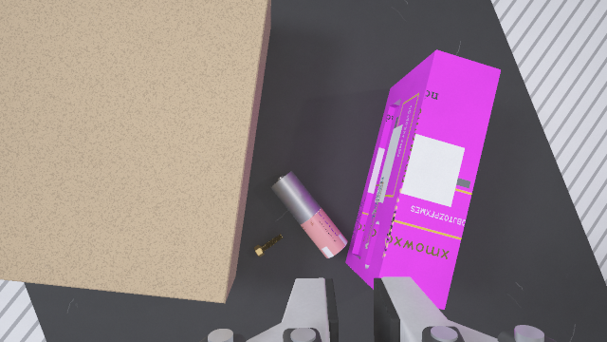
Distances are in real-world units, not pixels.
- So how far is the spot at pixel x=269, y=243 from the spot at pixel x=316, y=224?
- ~4.1 cm.
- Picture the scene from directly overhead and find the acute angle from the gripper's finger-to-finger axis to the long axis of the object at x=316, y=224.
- ~53 deg.
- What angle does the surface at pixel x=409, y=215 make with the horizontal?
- ~0 deg.
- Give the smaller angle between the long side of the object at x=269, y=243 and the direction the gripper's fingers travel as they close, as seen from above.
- ~32 deg.
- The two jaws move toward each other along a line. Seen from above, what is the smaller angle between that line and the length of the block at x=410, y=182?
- ~74 deg.
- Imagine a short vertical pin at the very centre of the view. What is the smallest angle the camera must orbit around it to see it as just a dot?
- ~6 deg.
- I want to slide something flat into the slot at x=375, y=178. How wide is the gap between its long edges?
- ~2.6 cm.
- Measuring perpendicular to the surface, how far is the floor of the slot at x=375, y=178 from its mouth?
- ~0.5 cm.
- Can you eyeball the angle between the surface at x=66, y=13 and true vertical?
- ~90 deg.
